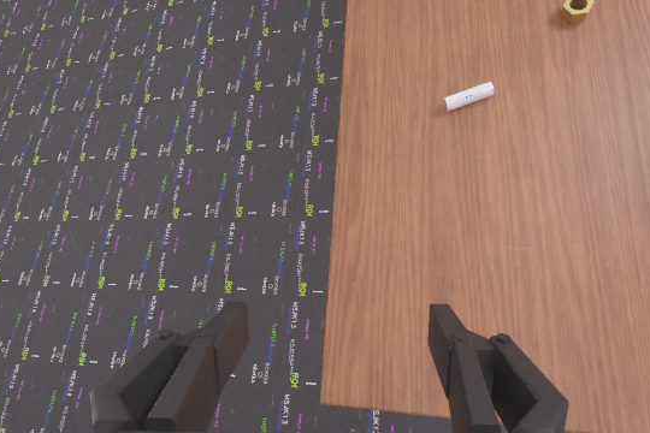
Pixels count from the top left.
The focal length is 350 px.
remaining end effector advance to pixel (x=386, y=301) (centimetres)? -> 16.8
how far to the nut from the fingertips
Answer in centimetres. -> 41.2
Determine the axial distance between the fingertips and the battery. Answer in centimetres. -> 24.4
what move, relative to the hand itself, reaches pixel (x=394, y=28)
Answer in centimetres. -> right 5.1, then up 21.4, then forward 32.9
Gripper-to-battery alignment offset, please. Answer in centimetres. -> right 12.4, then up 12.5
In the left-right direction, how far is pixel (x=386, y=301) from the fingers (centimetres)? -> right 3.7
